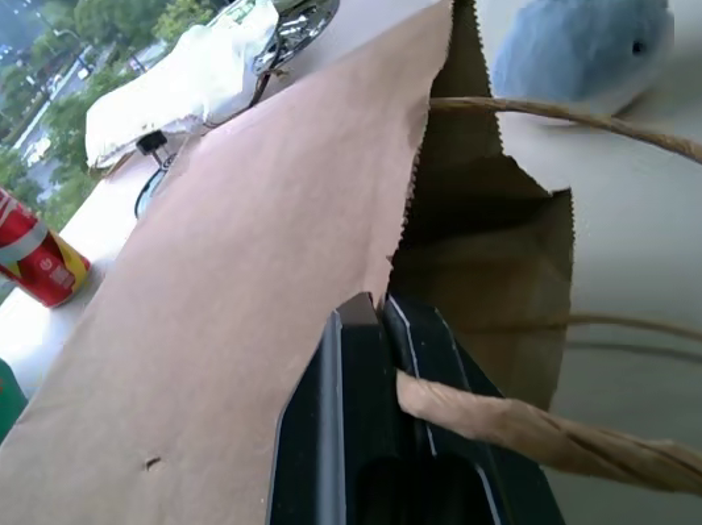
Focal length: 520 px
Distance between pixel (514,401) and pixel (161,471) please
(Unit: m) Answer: 0.101
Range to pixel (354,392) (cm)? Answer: 6.4
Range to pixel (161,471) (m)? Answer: 0.127
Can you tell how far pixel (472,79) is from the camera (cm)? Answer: 14.7
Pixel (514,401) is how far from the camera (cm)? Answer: 6.1
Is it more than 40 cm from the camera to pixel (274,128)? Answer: no
